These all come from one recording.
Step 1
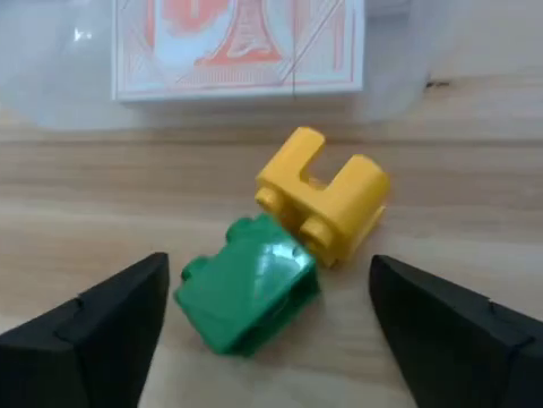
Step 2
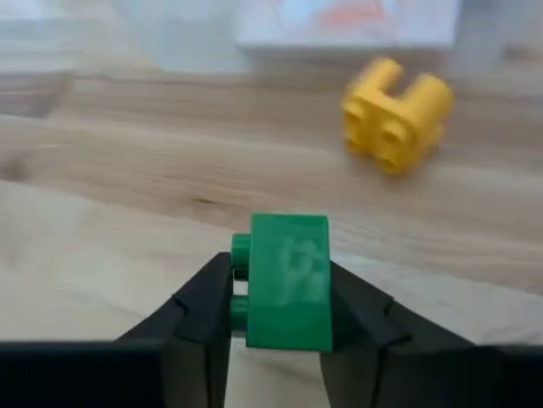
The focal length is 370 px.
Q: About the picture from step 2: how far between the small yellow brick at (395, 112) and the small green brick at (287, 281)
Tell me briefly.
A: Roughly 0.073 m in a straight line.
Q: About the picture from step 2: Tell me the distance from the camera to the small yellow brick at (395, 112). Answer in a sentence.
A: I'd estimate 0.127 m.
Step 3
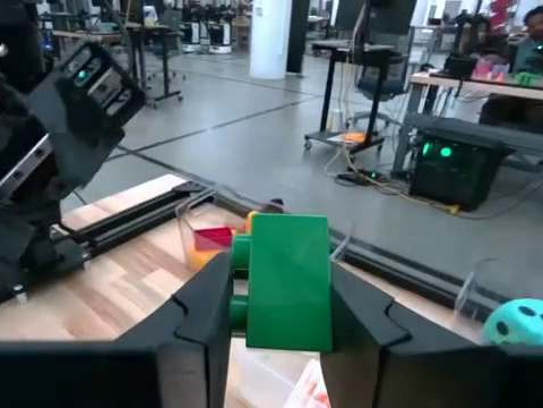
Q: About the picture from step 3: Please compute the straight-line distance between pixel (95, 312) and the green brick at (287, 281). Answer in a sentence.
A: My estimate is 0.510 m.
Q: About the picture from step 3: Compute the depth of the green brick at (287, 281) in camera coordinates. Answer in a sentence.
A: That's 0.087 m.
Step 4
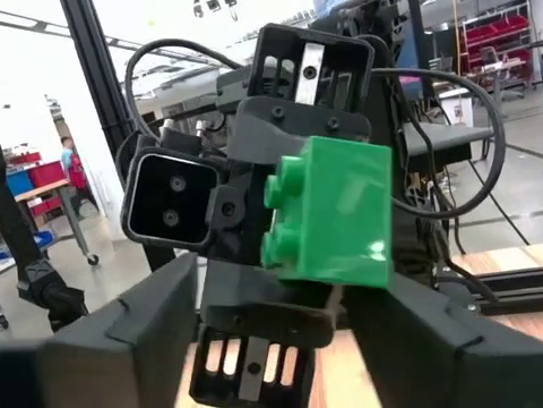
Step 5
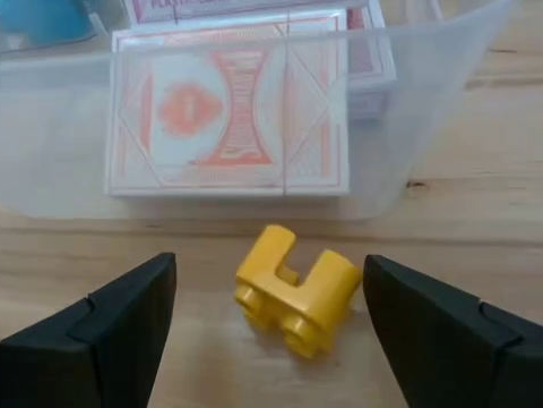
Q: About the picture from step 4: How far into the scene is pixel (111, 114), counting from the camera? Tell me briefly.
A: 0.494 m or so.
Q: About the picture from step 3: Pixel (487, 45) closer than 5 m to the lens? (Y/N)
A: Y
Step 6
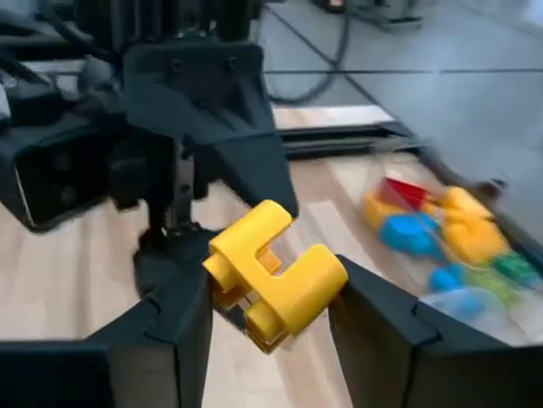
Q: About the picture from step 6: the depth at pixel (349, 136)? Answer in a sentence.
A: Pixel (349, 136) sits about 0.721 m away.
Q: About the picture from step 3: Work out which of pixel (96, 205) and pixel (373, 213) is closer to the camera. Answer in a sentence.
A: Pretty sure it's pixel (96, 205).
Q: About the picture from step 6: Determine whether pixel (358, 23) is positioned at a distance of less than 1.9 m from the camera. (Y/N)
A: N
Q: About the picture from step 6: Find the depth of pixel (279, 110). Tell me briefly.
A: Maybe 0.772 m.
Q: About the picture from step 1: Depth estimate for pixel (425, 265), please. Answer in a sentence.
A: Its depth is about 0.115 m.
